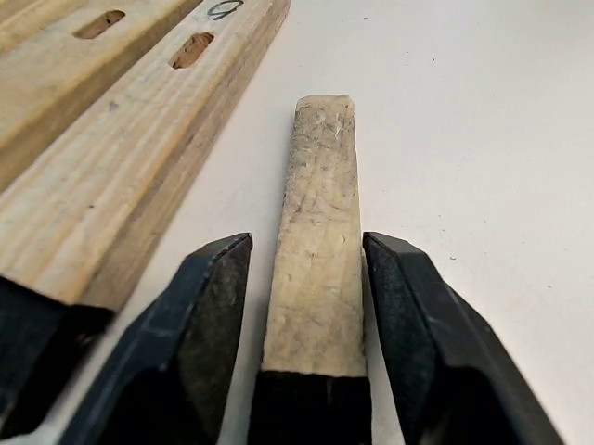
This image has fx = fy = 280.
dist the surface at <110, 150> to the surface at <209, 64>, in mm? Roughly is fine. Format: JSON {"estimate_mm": 69}
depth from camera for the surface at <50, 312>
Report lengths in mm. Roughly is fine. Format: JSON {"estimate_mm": 72}
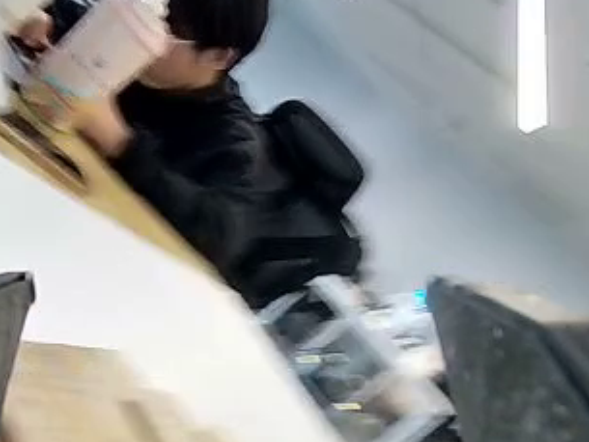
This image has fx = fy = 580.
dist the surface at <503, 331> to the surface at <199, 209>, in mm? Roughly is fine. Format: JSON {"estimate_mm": 784}
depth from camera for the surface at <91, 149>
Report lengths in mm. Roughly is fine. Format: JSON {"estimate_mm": 795}
